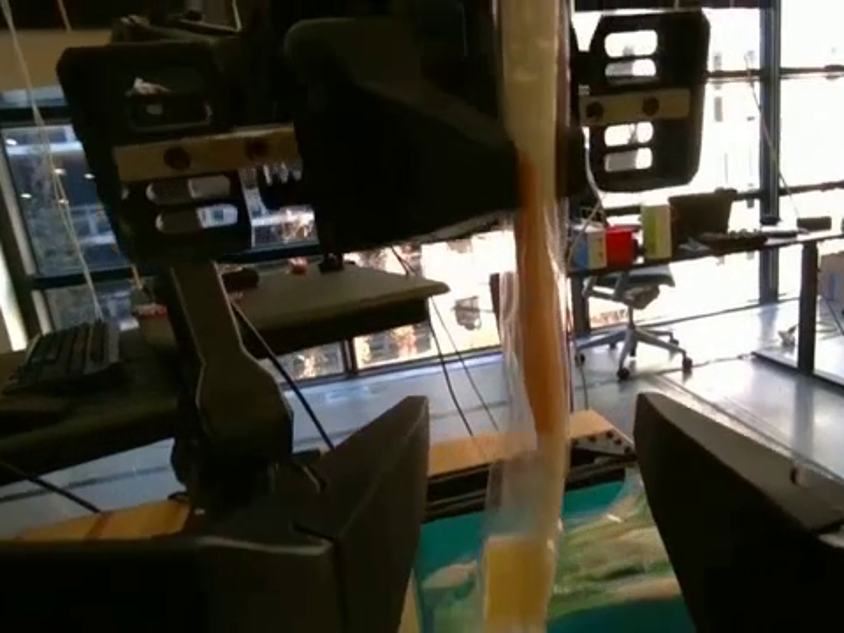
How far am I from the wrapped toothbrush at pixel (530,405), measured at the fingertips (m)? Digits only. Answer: 0.003
